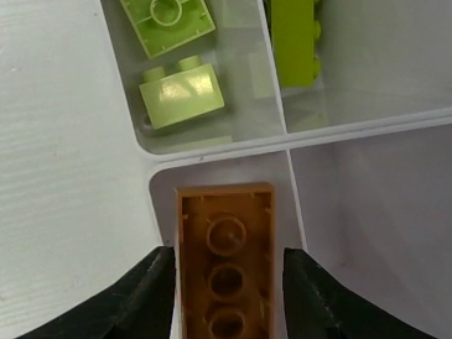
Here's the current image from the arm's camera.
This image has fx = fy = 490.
How far do the arm's fingertips sit from the white divided tray near (434, 167) in mm? Just the number.
76
